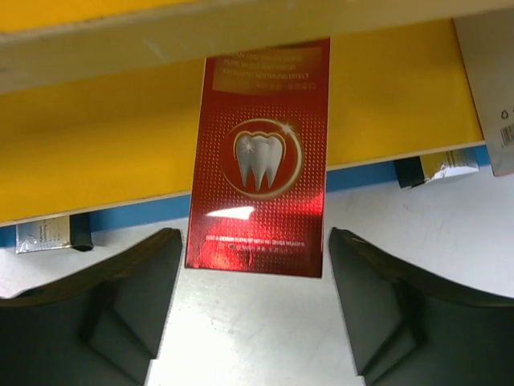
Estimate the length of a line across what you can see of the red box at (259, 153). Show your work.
Physical size ≈ 5.3 cm
Endpoints: (197, 149), (325, 158)
Size in pixels = sqrt((325 - 197)^2 + (158 - 149)^2) = 128 px
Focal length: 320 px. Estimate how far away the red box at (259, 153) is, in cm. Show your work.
Depth = focal length * physical size / size in pixels = 320 * 5.3 / 128 = 13.2 cm
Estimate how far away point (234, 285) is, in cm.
29.9
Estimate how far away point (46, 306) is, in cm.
6.0
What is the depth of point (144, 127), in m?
0.174
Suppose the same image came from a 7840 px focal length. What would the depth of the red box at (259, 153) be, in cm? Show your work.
Depth = focal length * physical size / size in pixels = 7840 * 5.3 / 128 = 324.6 cm
